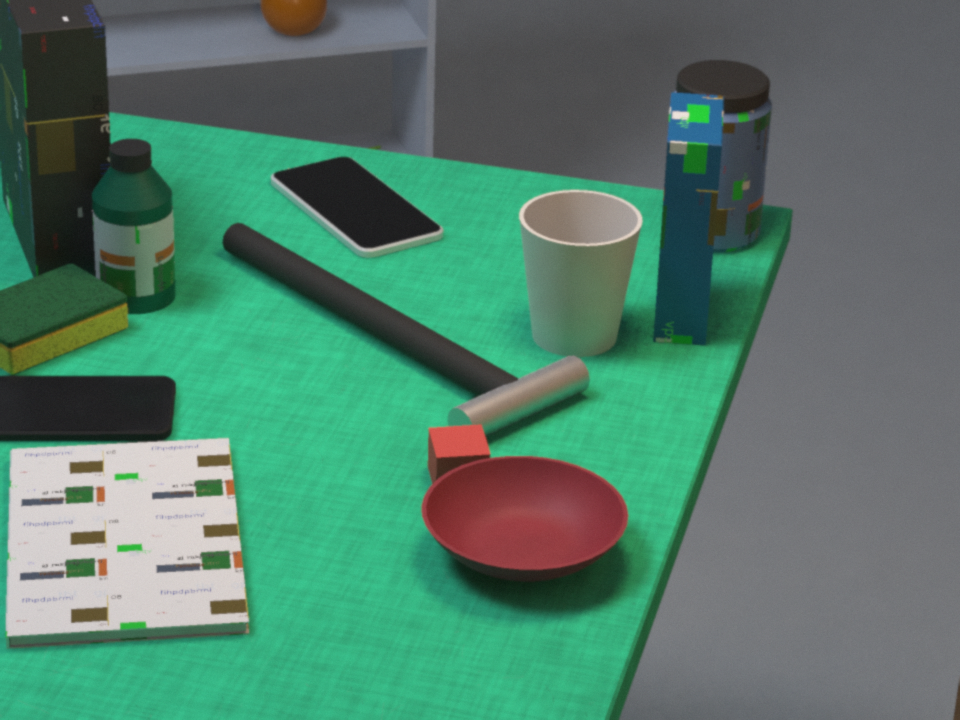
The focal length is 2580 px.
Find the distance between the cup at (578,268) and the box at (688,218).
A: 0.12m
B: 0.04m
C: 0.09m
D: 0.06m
C: 0.09m
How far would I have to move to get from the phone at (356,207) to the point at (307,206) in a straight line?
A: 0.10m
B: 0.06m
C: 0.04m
C: 0.04m
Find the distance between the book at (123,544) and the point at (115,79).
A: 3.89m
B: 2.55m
B: 2.55m
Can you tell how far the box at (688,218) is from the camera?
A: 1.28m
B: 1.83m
B: 1.83m
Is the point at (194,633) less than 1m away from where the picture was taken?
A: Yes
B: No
B: No
